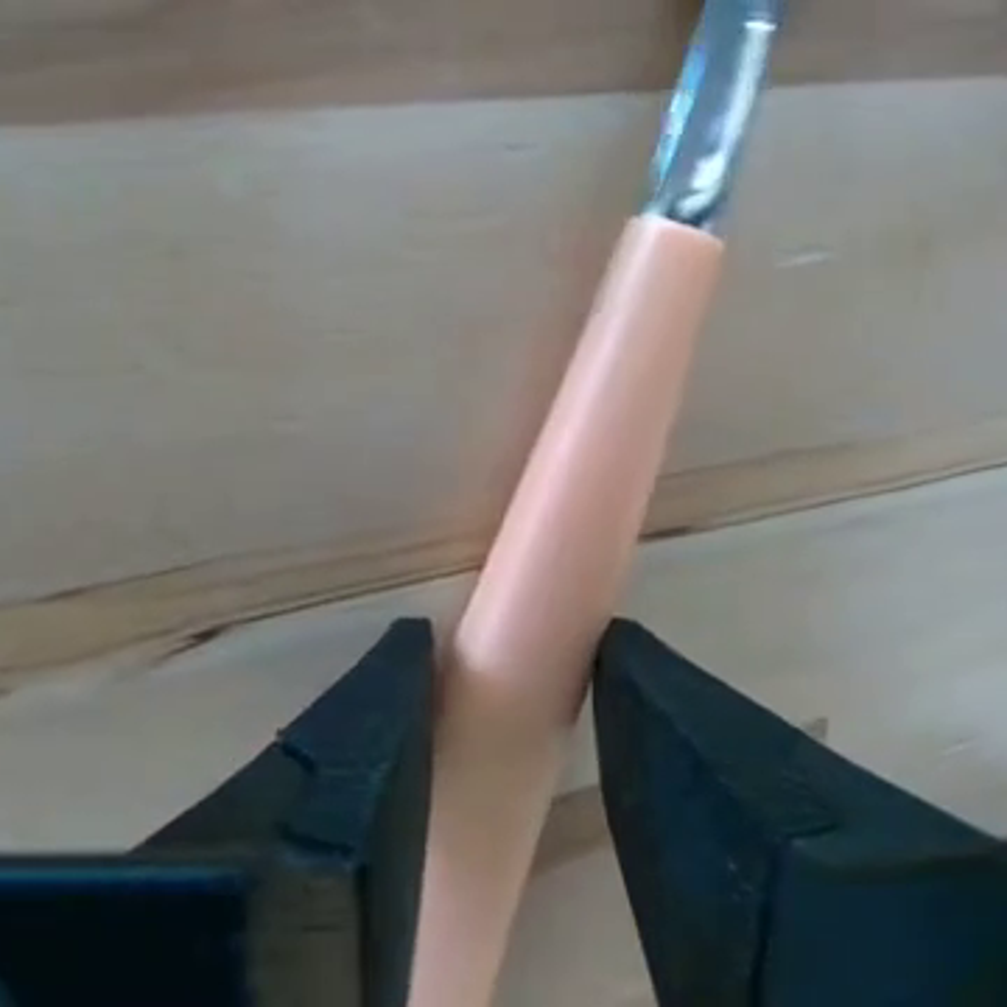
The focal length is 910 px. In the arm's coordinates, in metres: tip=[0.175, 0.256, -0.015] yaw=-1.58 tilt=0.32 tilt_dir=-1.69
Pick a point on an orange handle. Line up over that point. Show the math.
Orange handle: pixel (560, 555)
Going straight down, the gripper lands at: (513, 660)
Gap right in the picture ≈ 0.002 m
Gap up in the picture ≈ 0.017 m
Picture right, in the arm's axes = (cos(yaw), sin(yaw)) = (cos(-1.58), sin(-1.58)) = (-0.009, -1.000)
Picture up, in the arm's axes = (-sin(yaw), cos(yaw)) = (1.000, -0.009)
Move = gap right × picture right + gap up × picture up = 0.002 × (-0.009, -1.000) + 0.017 × (1.000, -0.009) = (0.017, -0.002) m
Target = tip + move = (0.175, 0.256) + (0.017, -0.002) = (0.192, 0.254) m
Length of the move = √(0.017² + (-0.002)²) = 0.017 m
Lined up to begin with (within 0.02 m)? 0.017 < 0.02, so yes
